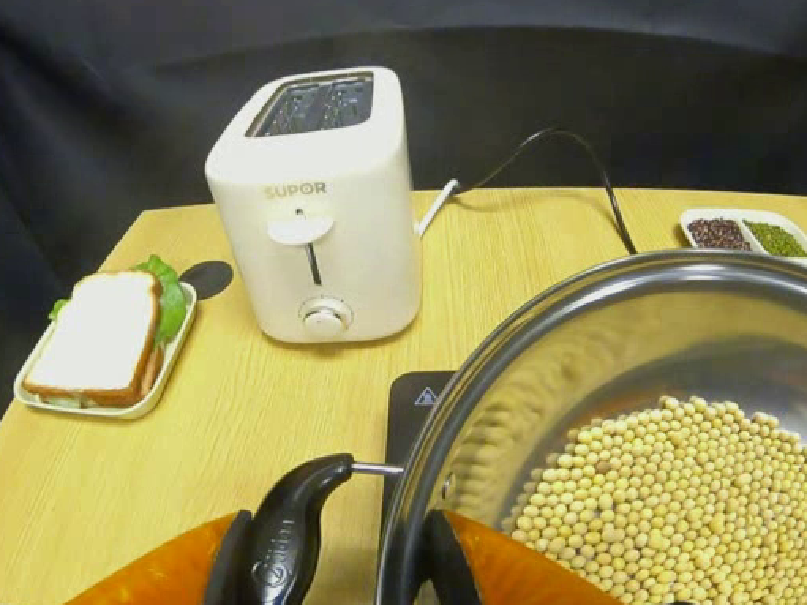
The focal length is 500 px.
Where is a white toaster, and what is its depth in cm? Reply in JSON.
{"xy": [315, 202], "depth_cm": 26.4}
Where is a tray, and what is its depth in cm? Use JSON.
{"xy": [141, 405], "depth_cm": 28.8}
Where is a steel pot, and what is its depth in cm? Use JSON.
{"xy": [690, 360], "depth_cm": 19.7}
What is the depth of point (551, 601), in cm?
8.5
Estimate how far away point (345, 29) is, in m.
0.432
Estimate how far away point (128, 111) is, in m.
0.492
